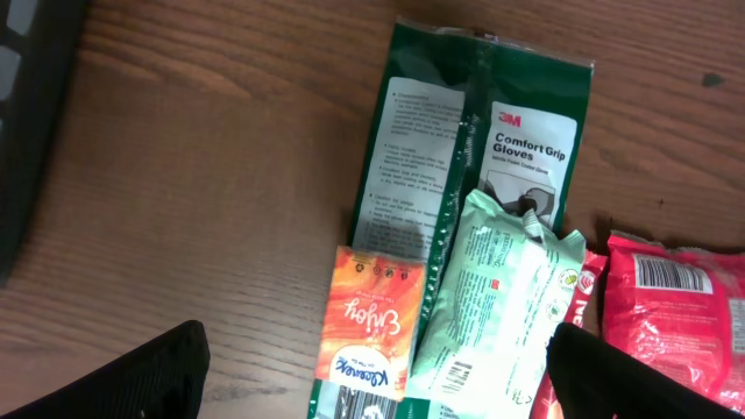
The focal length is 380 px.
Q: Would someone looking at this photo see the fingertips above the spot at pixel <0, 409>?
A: Yes.
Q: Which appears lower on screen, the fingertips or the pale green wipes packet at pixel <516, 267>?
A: The fingertips.
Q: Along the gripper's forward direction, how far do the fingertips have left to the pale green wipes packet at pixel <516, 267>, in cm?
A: 10.8 centimetres.
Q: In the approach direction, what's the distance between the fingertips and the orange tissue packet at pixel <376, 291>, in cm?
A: 9.3 centimetres.
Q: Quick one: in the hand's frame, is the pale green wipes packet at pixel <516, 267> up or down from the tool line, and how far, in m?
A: 0.051 metres down.
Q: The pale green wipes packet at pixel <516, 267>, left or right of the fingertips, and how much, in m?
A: 0.080 metres right.
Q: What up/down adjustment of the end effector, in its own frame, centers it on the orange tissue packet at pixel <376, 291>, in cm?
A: 5.7 centimetres down.
